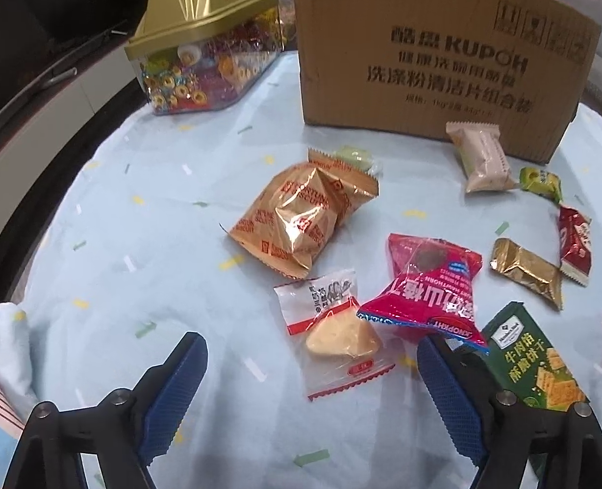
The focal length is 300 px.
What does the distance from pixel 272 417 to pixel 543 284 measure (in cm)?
16.6

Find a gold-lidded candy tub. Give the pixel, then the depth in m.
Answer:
(203, 50), 0.235 m

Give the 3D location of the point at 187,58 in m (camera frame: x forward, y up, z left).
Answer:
(0.239, 0.183, 0.112)

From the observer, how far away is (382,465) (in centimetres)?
10.2

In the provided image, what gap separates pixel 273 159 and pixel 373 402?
180mm

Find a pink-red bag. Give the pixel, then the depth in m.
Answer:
[429,295], 0.117 m

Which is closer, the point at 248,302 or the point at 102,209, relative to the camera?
the point at 248,302

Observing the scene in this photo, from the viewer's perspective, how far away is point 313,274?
163 millimetres

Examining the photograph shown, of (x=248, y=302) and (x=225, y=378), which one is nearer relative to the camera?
(x=225, y=378)

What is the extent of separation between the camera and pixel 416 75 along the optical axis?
183 mm

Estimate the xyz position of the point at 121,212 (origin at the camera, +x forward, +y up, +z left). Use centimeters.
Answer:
(21.0, 2.7, 14.3)

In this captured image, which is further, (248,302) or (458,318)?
(248,302)

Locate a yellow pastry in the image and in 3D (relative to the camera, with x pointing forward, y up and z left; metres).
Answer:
(340, 339), at (0.134, -0.044, -0.018)

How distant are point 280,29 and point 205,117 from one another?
8.24 inches

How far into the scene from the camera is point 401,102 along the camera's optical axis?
0.21 meters

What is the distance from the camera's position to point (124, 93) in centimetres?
110.8

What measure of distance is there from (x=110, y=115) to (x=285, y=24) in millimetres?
1041

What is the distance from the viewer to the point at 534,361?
0.354 ft

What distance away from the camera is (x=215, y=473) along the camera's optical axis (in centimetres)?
10.5

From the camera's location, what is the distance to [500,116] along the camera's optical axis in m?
0.19
